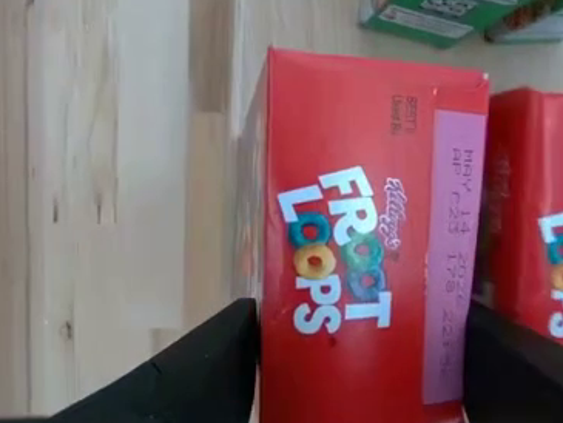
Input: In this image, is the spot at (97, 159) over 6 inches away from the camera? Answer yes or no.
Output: Yes.
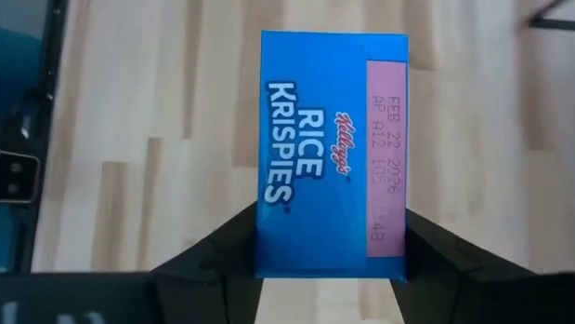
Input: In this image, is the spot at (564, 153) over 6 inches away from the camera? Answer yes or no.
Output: Yes.
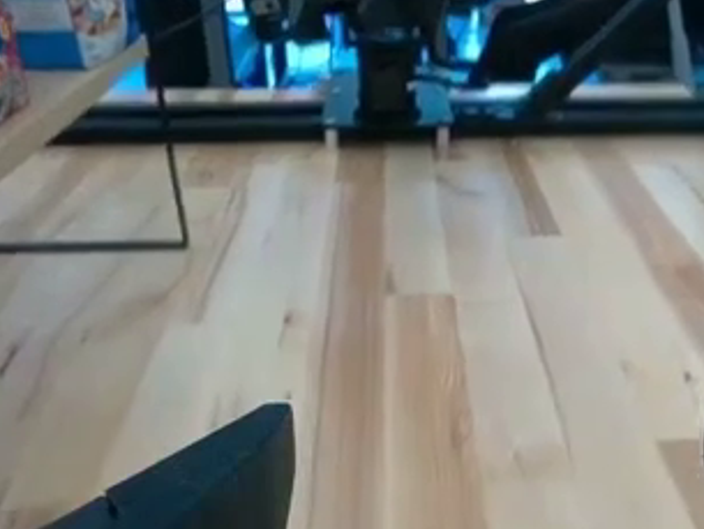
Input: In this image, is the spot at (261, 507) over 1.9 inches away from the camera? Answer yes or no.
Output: Yes.
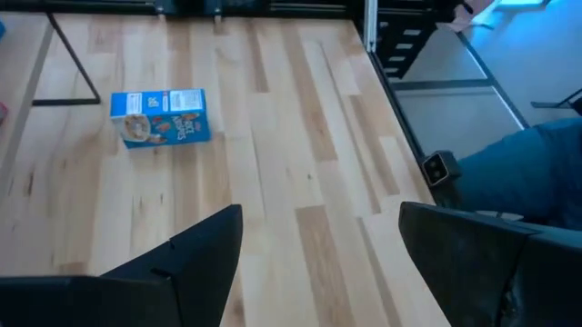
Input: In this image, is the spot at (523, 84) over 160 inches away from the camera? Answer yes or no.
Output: No.
